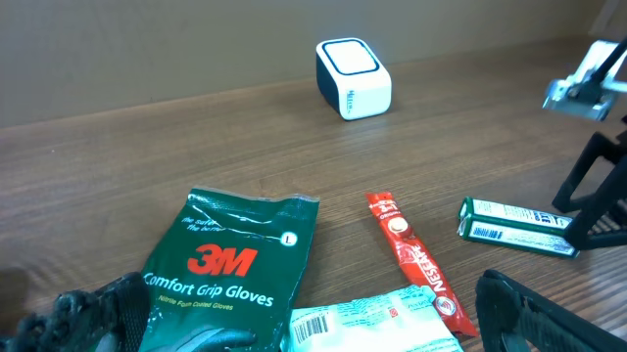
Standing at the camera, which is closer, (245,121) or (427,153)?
(427,153)

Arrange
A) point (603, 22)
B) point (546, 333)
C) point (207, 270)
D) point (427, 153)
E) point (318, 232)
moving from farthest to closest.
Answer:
1. point (603, 22)
2. point (427, 153)
3. point (318, 232)
4. point (207, 270)
5. point (546, 333)

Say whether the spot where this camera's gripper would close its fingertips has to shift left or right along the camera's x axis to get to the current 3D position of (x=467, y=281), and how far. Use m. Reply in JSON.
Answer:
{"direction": "right", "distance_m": 0.130}

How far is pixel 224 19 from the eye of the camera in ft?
1.689

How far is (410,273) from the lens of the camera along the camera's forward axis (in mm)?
266

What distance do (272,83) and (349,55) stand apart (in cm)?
17.4

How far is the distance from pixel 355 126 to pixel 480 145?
17.3 cm

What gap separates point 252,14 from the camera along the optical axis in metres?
0.525

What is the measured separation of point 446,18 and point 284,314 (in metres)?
0.680

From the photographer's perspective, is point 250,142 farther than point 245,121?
No

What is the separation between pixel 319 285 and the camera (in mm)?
267

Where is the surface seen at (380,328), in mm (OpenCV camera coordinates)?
(43, 99, 208)

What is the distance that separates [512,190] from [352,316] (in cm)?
25.4

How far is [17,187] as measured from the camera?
37.5 cm

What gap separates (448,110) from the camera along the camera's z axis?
0.511m

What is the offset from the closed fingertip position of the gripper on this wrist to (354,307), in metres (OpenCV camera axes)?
(0.029, 0.058, 0.127)

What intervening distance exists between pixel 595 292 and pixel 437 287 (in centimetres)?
13.2

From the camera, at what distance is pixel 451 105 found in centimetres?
52.3

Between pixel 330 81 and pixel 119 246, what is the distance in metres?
0.348

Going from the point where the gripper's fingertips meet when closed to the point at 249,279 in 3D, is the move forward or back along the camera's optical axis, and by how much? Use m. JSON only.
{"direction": "forward", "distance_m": 0.150}

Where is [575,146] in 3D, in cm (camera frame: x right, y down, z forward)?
(35.2, -4.1, 42.5)

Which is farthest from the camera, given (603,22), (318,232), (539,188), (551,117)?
(603,22)

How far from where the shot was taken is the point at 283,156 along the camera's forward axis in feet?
1.364

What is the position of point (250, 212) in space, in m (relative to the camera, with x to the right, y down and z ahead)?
(-0.061, 0.034, 0.302)

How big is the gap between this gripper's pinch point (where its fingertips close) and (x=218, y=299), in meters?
0.162

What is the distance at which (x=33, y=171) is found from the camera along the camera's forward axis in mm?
400

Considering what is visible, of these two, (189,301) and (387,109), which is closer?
(189,301)
